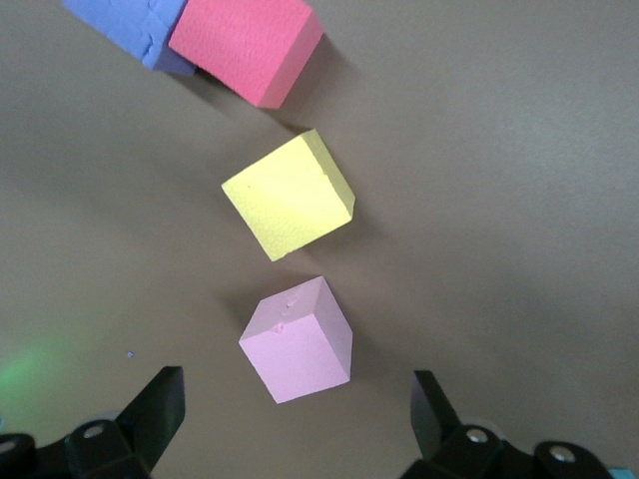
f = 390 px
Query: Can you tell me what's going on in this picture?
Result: Several colorful foam-like blocks rest on a plain grayish surface, with two black gripper fingers reaching in at the bottom.
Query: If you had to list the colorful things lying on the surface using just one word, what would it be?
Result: Blocks
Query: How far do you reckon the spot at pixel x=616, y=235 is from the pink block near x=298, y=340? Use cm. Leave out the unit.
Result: 24.4
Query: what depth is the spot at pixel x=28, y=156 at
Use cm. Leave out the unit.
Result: 30.8
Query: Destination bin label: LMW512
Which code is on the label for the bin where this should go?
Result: LMW512
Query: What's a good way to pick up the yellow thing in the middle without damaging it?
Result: Grip it gently by two opposite sides, since it looks soft enough to dent.
